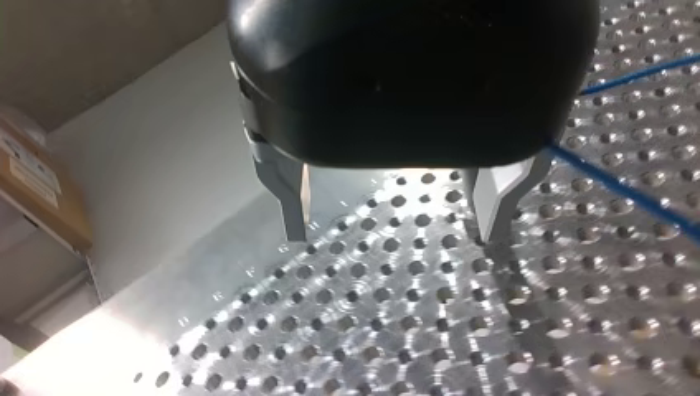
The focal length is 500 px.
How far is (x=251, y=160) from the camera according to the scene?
1.491m

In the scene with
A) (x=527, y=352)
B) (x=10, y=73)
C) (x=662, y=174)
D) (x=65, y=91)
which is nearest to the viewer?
(x=527, y=352)

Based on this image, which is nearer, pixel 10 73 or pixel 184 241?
pixel 184 241

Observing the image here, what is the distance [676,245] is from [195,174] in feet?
4.864

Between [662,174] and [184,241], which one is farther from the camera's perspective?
[184,241]

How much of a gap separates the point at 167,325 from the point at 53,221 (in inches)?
49.11

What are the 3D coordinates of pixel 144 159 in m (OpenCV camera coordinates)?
(-0.707, -0.182, 1.685)

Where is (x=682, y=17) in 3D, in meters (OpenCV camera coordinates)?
(0.182, -0.109, 0.278)

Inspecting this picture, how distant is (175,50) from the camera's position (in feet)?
7.183

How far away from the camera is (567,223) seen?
21.7cm

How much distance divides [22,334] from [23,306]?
462mm

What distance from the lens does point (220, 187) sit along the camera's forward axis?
1451 millimetres

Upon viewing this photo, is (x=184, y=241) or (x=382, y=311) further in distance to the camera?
(x=184, y=241)

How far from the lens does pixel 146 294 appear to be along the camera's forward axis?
272 mm

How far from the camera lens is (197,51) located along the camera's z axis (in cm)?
214.4

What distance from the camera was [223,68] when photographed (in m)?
1.963

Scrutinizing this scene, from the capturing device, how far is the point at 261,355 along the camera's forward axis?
0.731 ft

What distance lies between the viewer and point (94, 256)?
142.1cm

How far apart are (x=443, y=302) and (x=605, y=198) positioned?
0.276 ft

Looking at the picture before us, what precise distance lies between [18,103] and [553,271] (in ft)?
7.474

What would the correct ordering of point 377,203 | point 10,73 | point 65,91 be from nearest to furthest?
point 377,203 < point 10,73 < point 65,91

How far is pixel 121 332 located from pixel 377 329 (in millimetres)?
138

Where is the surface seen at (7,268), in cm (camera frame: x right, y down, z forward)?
(-88.7, 13.9, 128.0)
